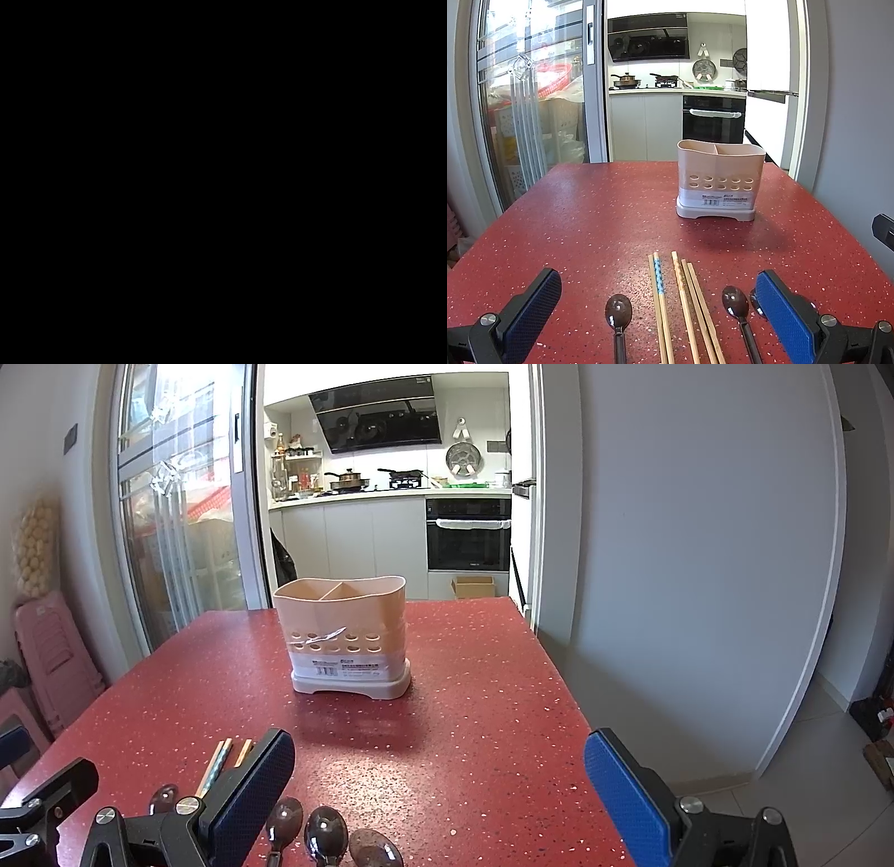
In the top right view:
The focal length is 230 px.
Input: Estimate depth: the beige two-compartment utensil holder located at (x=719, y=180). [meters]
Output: 0.397 meters
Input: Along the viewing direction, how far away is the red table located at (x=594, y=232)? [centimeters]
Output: 38.3 centimeters
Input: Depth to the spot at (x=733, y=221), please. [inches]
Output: 16.7 inches
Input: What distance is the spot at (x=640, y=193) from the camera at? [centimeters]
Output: 53.4 centimeters
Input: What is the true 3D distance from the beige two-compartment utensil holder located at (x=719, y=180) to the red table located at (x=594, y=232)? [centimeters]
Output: 23.4 centimeters
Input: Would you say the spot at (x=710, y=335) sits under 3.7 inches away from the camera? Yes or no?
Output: no
